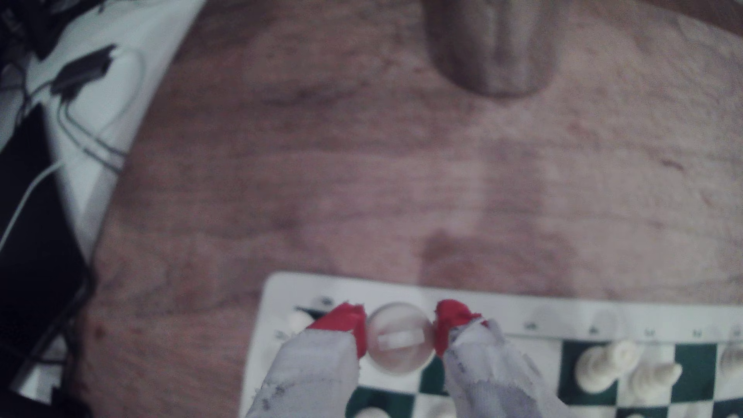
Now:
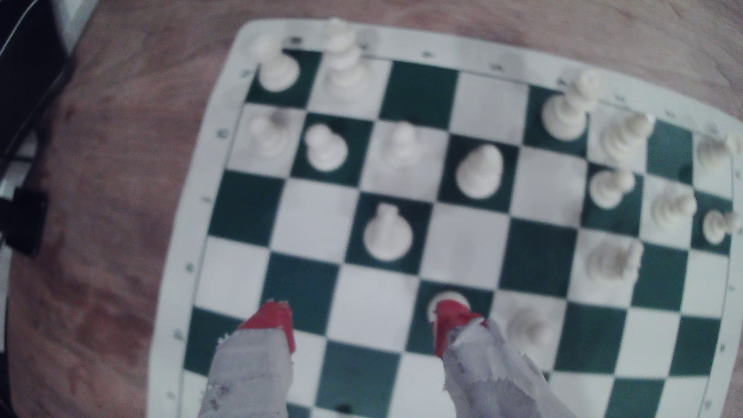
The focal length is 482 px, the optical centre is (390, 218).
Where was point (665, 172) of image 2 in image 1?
[688, 396]
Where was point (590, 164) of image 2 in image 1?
[619, 409]
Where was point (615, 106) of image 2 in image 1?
[645, 343]
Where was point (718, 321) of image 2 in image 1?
out of view
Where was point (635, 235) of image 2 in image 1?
out of view
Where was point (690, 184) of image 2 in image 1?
[711, 397]
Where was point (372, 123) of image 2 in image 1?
[413, 397]
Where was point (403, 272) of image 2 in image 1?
out of view
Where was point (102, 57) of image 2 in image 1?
[124, 278]
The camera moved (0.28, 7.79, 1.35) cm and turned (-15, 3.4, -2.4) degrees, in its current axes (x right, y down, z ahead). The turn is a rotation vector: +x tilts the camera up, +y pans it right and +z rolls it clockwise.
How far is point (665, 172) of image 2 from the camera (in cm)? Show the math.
In image 1: (688, 396)
Lens distortion: too large to triangulate
Depth: about 22.7 cm
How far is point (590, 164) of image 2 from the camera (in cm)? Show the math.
In image 1: (619, 409)
Lens distortion: too large to triangulate
Depth: about 23.1 cm
